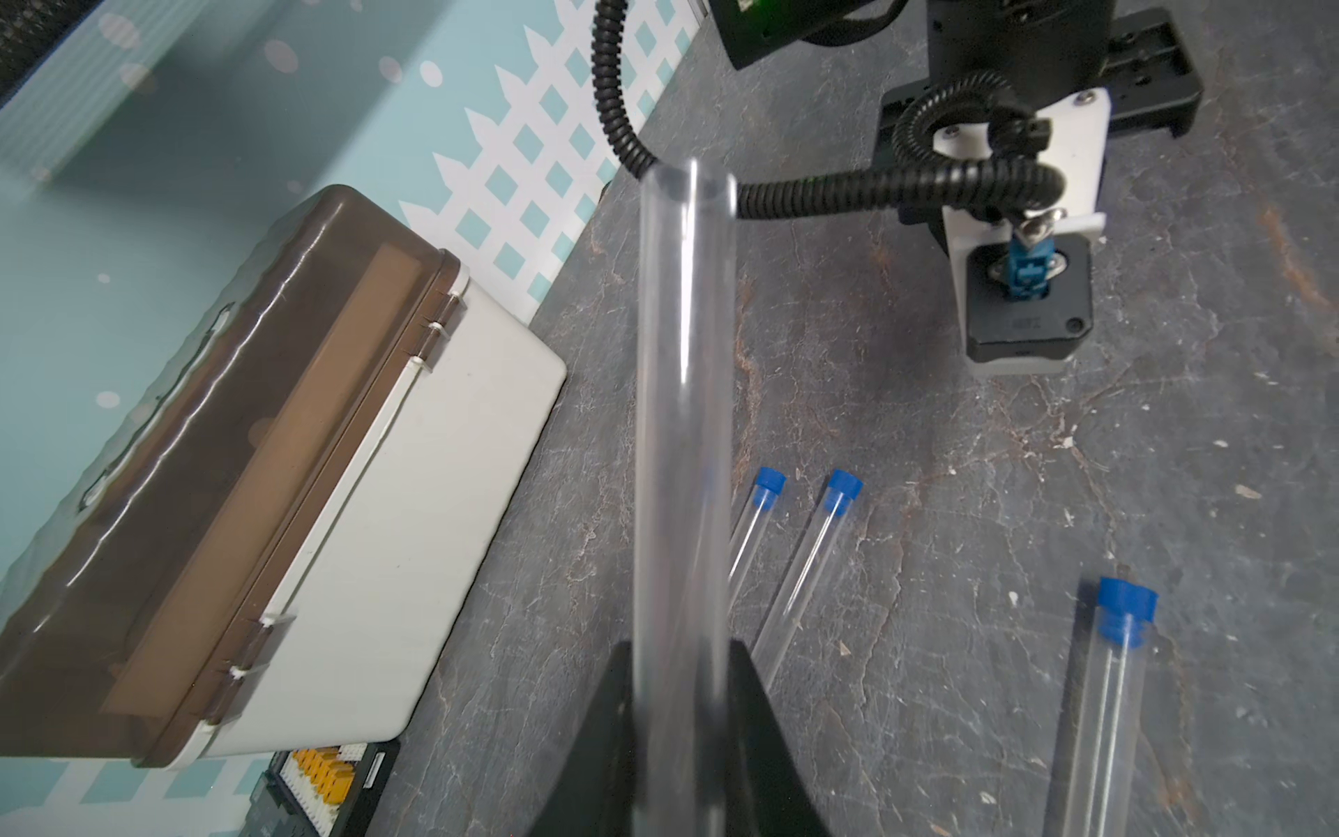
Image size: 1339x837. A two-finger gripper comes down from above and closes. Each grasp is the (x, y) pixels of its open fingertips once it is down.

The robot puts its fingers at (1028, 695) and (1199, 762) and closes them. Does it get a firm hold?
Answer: No

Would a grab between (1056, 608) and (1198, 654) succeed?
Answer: Yes

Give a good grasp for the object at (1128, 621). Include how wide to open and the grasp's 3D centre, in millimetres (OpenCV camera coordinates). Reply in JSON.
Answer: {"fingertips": [[1056, 607], [1198, 654]], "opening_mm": 39, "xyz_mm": [166, 78, 175]}

